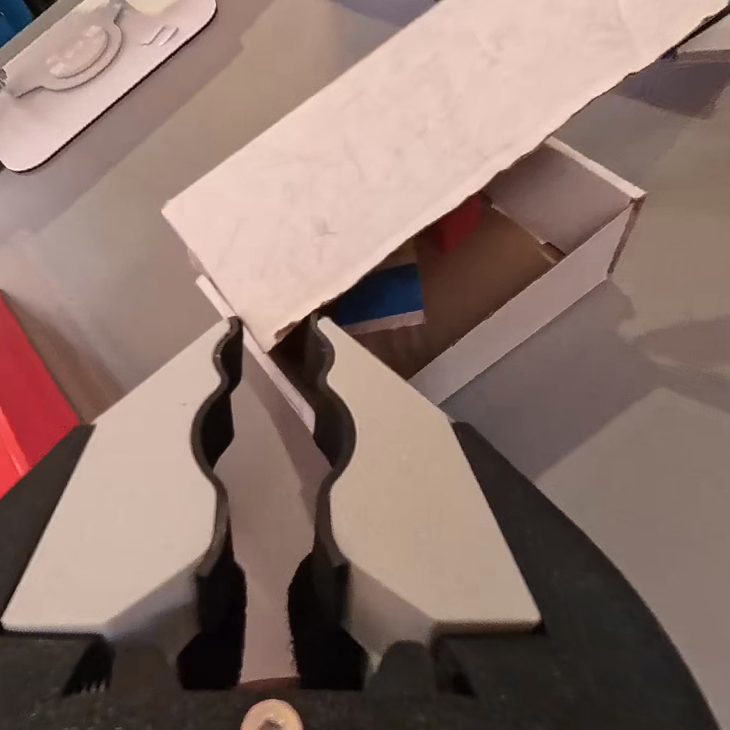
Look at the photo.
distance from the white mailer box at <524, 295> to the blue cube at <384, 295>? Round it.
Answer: It comes to 5 cm.
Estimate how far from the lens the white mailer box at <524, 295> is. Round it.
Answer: 22 cm from the camera.
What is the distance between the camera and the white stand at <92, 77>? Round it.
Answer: Around 41 cm.
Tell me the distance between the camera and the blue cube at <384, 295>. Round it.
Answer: Approximately 22 cm.
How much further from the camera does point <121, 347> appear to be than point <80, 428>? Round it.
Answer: I'd say 20 cm.
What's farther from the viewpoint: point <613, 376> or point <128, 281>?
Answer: It's point <128, 281>.
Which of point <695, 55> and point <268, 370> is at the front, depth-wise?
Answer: Point <695, 55>, I think.
